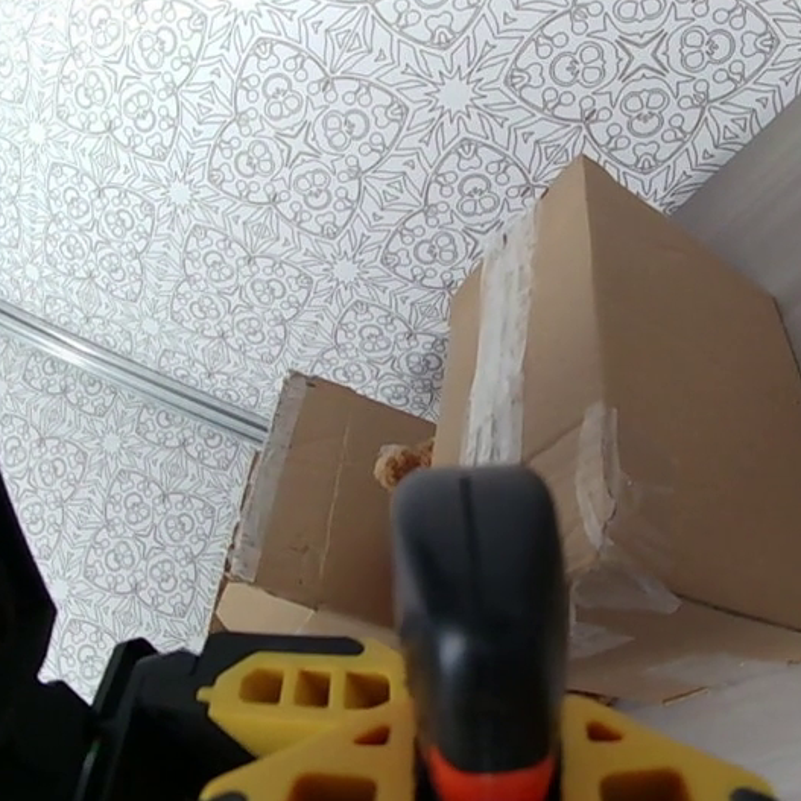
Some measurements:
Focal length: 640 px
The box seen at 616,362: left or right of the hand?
Right.

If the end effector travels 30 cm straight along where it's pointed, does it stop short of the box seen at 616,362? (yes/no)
No.

